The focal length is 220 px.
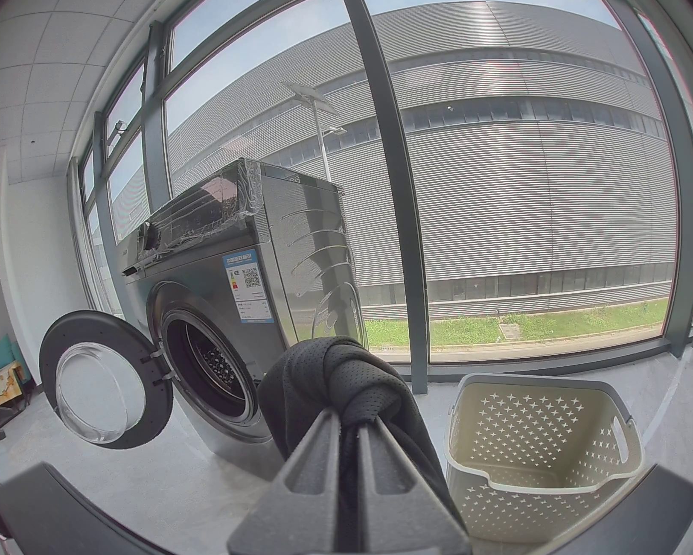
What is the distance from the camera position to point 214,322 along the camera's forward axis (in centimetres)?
37.0

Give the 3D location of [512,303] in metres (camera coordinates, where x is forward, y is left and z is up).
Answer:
(0.762, -0.666, -0.097)

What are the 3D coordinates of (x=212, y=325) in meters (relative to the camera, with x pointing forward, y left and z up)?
(0.379, 0.258, -0.090)

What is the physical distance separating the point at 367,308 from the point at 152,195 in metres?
1.561

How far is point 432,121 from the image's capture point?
0.673m

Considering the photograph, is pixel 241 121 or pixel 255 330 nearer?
pixel 255 330

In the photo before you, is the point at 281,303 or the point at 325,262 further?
the point at 325,262

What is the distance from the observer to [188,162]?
1135mm

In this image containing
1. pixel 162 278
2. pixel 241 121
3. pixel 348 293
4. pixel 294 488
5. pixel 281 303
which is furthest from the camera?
pixel 241 121

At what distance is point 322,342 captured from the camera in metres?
0.099

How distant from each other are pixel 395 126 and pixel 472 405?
0.828 m

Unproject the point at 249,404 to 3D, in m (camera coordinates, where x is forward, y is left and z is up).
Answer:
(0.408, 0.209, -0.270)

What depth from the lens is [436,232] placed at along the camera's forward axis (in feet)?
2.558

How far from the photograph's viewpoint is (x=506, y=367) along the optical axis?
0.806 metres

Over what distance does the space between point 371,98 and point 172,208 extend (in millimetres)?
797

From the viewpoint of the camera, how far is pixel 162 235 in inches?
13.55

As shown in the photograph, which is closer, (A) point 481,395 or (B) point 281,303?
(B) point 281,303

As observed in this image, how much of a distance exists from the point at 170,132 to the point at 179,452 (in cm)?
194.7

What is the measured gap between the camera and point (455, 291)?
2.715 ft

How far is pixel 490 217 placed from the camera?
700mm

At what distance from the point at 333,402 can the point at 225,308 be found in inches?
12.67

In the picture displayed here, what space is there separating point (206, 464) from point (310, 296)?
2.807 ft

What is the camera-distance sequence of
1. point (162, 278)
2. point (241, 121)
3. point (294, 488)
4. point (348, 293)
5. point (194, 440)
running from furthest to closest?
point (241, 121)
point (194, 440)
point (348, 293)
point (162, 278)
point (294, 488)
